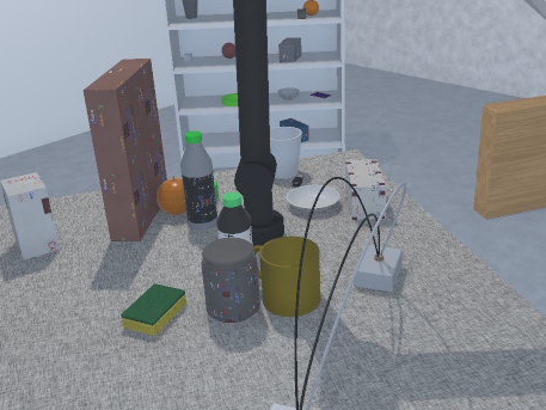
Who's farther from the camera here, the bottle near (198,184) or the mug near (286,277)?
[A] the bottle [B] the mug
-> A
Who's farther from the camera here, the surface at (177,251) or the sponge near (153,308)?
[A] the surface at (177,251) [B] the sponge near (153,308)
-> A
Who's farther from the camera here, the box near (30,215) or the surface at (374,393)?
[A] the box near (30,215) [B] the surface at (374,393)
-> A
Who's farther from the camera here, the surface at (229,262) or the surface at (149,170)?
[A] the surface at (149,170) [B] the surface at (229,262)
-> A
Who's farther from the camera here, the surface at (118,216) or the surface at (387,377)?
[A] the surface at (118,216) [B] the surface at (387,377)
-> A
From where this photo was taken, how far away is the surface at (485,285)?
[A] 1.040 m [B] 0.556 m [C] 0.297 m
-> A
